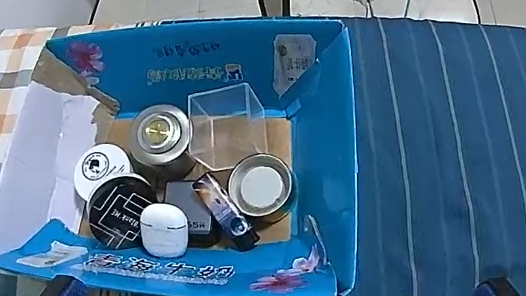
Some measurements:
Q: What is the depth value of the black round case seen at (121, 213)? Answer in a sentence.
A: Along the camera's viewing axis, the black round case seen at (121, 213) is 0.432 meters out.
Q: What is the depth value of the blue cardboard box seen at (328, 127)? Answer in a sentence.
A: Along the camera's viewing axis, the blue cardboard box seen at (328, 127) is 0.412 meters out.
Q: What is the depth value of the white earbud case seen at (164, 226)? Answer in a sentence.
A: Along the camera's viewing axis, the white earbud case seen at (164, 226) is 0.408 meters out.
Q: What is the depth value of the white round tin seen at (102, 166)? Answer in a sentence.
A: Along the camera's viewing axis, the white round tin seen at (102, 166) is 0.460 meters out.
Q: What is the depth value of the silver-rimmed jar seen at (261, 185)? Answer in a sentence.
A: Along the camera's viewing axis, the silver-rimmed jar seen at (261, 185) is 0.444 meters out.
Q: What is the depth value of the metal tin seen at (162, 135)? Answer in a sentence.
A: Along the camera's viewing axis, the metal tin seen at (162, 135) is 0.456 meters out.
